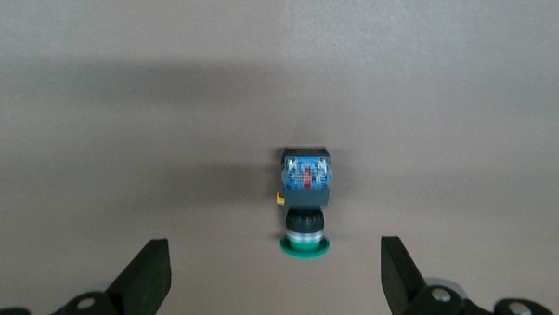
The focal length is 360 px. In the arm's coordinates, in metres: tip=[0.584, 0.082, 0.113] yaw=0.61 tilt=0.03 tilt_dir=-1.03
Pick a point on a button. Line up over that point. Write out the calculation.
Button: at (305, 204)
Where the gripper would land: (282, 182)
Offset right in the image ≈ 0.015 m
Offset up in the image ≈ -0.017 m
Image right, in the arm's axes = (cos(yaw), sin(yaw)) = (cos(0.61), sin(0.61)) = (0.820, 0.573)
Image up, in the arm's axes = (-sin(yaw), cos(yaw)) = (-0.573, 0.820)
Move = offset right × image right + offset up × image up = 0.015 × (0.820, 0.573) + (-0.017) × (-0.573, 0.820) = (0.022, -0.005) m
Target = tip + move = (0.584, 0.082) + (0.022, -0.005) = (0.606, 0.077) m
Length of the move = √(0.022² + (-0.005)²) = 0.023 m
Lined up to begin with (within 0.02 m)? 0.023 ≥ 0.02, so no
